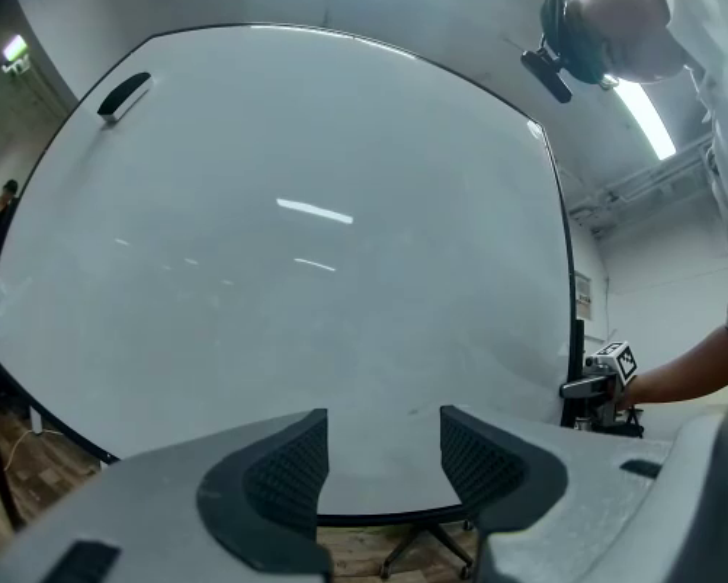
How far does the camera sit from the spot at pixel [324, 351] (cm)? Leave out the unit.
23.2
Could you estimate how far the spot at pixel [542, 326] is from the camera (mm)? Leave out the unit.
293
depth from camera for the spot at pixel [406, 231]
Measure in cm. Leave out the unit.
27.9
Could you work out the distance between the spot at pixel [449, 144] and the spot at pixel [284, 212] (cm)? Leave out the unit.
28.9
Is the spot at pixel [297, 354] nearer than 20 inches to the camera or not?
Yes.
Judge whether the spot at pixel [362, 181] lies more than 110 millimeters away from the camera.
Yes.
